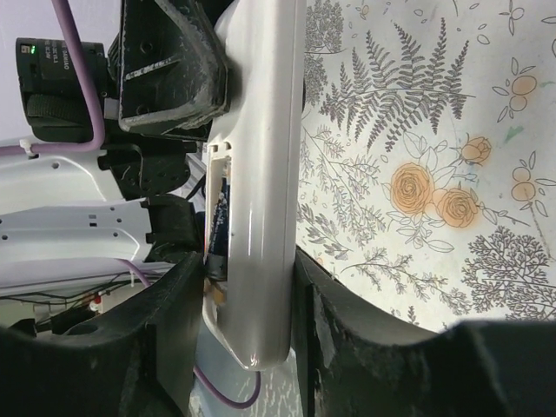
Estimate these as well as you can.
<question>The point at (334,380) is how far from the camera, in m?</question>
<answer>0.073 m</answer>
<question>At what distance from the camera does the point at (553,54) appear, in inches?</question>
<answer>8.4 in</answer>
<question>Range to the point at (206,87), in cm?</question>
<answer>11.8 cm</answer>
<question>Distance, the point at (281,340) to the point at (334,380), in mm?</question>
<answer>50 mm</answer>
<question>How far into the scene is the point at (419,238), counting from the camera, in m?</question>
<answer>0.292 m</answer>
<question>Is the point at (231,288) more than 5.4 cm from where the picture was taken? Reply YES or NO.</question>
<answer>YES</answer>
